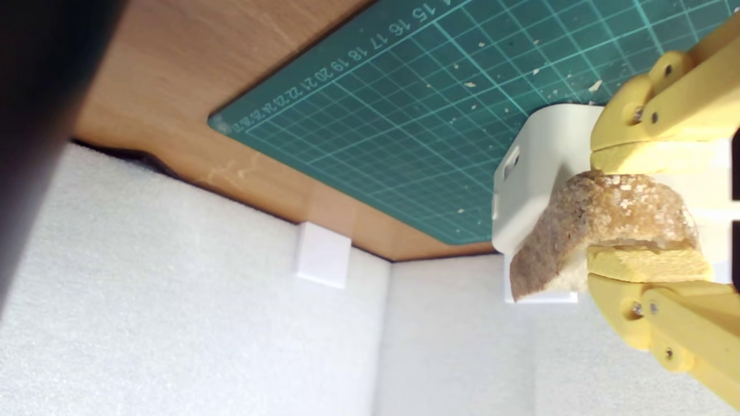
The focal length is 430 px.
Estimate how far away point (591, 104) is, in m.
0.226
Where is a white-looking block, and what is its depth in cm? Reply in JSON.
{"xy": [322, 255], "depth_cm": 49.4}
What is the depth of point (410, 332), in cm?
53.1
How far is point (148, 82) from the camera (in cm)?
27.3
